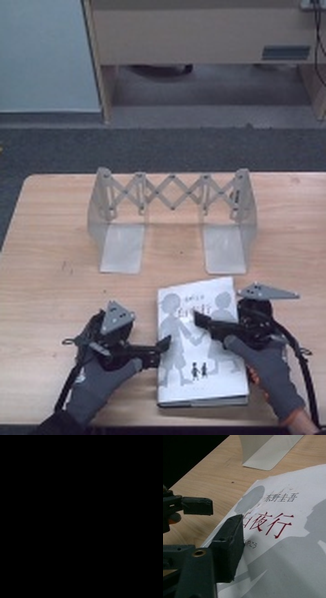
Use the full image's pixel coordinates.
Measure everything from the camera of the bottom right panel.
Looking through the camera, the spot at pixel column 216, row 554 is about eight centimetres away.
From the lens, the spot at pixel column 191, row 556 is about seven centimetres away.
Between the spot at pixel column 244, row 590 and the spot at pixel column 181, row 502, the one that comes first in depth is the spot at pixel column 244, row 590.
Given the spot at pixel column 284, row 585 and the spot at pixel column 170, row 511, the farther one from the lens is the spot at pixel column 170, row 511.
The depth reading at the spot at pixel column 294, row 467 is twenty-three centimetres.
